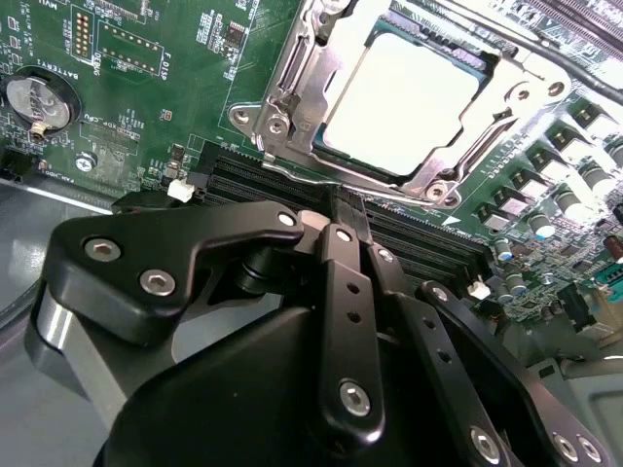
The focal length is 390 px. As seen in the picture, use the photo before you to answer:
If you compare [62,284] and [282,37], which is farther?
[282,37]

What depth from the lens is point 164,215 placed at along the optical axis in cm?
9.1

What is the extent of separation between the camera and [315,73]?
12.2 cm

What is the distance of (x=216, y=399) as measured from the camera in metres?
0.06

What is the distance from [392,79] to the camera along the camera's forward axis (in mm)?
121

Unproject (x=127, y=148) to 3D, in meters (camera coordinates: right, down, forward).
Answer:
(-0.073, -0.033, 0.152)

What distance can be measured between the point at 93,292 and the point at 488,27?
0.415 ft

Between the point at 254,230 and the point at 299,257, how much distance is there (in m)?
0.02

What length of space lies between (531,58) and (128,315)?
0.444ft

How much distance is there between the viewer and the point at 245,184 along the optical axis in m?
0.16

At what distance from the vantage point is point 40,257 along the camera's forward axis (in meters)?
0.15

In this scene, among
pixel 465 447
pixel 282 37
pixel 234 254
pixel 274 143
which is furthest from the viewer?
pixel 274 143

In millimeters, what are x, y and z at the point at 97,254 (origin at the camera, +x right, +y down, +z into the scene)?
(-40, 4, 72)

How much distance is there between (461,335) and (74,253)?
9.4cm

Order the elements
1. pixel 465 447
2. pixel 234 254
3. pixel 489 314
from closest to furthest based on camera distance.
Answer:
pixel 465 447
pixel 234 254
pixel 489 314

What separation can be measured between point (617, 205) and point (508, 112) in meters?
0.08

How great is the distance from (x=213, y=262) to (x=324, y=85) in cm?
6.8

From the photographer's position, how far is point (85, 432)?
11.9 centimetres

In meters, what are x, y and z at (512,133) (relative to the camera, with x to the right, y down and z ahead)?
(0.075, -0.036, 0.143)

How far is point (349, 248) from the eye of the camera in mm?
115

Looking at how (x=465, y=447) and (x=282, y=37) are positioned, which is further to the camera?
(x=282, y=37)

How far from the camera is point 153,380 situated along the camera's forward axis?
61 mm
